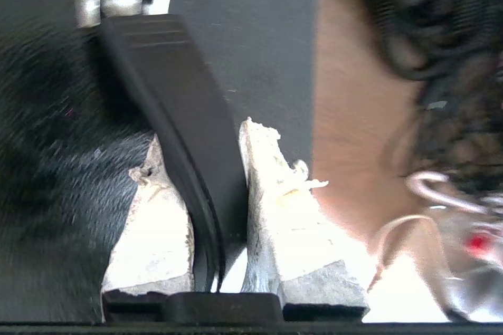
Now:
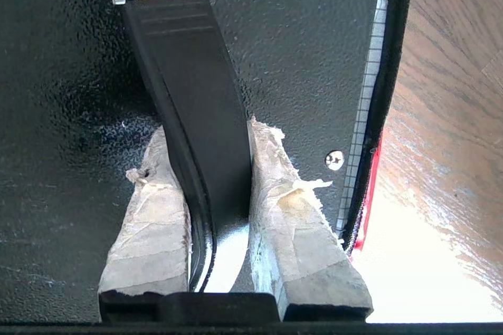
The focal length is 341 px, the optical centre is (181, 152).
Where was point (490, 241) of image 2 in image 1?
[320, 192]
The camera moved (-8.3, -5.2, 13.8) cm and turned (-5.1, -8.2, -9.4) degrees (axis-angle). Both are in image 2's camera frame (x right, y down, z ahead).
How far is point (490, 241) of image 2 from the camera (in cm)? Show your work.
In image 1: (320, 192)
Lens distortion: too large to triangulate
Estimated depth ≈ 45.3 cm
